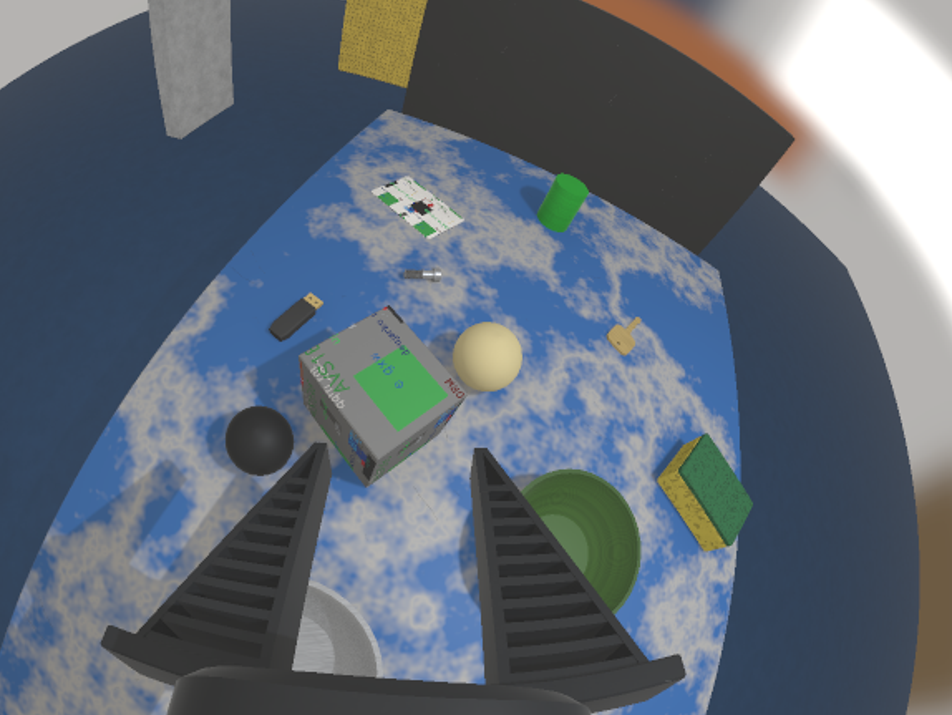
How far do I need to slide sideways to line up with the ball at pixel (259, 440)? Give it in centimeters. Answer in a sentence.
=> The TCP must translate sideways to align with the ball at pixel (259, 440), by 8.4 cm to the left.
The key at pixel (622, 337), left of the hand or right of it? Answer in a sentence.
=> In the photo, the key at pixel (622, 337) is found to the right of the gripper.
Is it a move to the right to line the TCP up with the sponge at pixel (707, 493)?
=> Yes
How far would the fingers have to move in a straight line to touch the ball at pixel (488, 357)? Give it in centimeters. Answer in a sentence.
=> The separation between the fingertips and the ball at pixel (488, 357) measures 16.0 cm.
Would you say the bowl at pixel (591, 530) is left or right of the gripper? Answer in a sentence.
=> In this image, the bowl at pixel (591, 530) sits on the gripper's right.
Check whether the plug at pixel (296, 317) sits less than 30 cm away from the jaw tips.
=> Yes
